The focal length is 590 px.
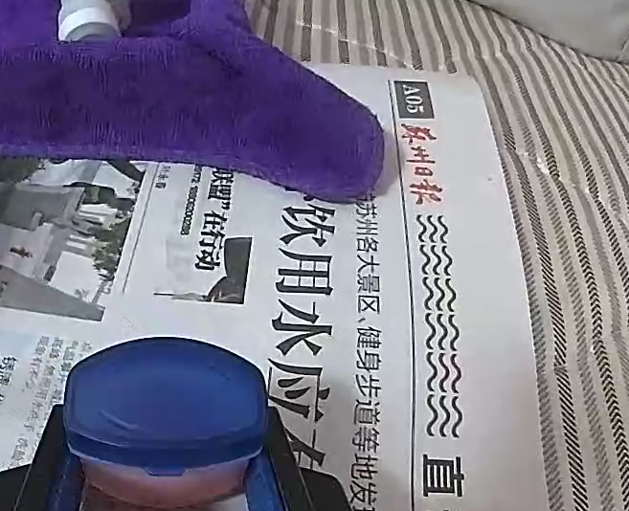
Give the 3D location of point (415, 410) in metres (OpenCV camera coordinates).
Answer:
(0.025, 0.036, 0.138)

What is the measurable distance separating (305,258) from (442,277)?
3.9 centimetres

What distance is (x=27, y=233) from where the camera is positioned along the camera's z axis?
160mm

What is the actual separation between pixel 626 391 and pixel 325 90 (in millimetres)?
124

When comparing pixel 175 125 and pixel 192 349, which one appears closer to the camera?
pixel 192 349

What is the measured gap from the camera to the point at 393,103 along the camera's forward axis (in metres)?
0.204

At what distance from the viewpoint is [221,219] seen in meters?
0.170

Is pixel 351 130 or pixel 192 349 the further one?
pixel 351 130

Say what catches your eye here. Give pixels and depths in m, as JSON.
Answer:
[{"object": "blue lid", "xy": [164, 409], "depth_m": 0.092}]

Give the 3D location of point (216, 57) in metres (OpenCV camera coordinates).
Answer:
(-0.026, -0.057, 0.162)

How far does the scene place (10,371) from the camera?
13.0 cm

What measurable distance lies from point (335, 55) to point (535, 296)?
0.128m

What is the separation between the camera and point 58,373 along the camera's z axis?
0.132m

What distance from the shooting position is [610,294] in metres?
0.174

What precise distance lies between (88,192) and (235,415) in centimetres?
10.8

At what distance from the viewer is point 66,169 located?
17.8 centimetres

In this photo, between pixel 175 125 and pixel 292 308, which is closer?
pixel 292 308

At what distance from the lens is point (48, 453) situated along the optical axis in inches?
3.45
